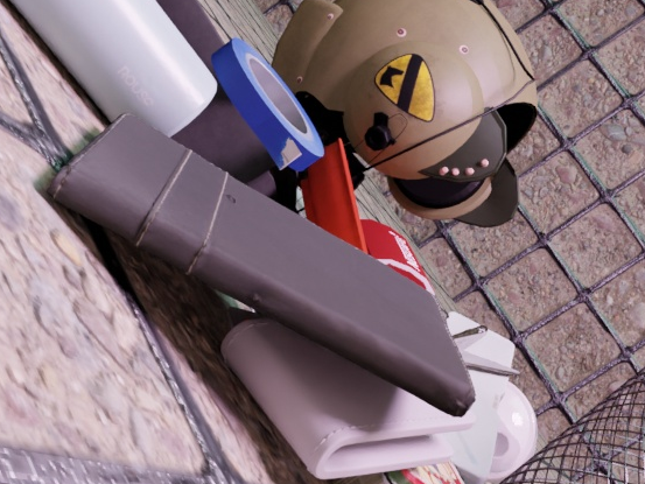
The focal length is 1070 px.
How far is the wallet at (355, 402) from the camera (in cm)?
55.5
